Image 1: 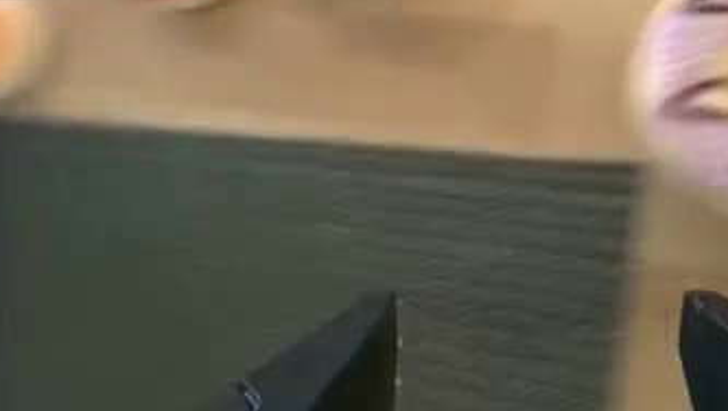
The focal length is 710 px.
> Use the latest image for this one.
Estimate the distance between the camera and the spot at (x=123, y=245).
31.0 cm
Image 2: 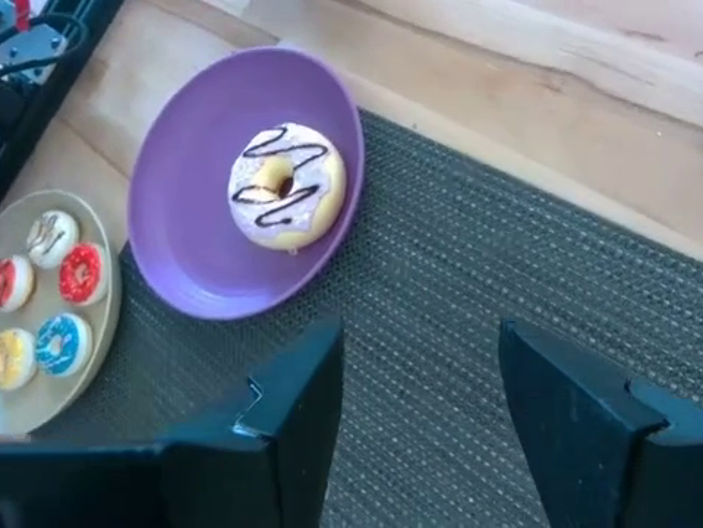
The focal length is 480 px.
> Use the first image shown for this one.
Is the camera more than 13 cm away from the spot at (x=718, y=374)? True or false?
false
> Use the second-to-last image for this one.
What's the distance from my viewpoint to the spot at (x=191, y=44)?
31.4 cm
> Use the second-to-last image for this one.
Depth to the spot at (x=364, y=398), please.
8.4 cm
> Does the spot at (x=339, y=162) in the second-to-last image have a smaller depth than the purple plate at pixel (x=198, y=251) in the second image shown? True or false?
true
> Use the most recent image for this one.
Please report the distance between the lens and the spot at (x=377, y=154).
32.2 cm
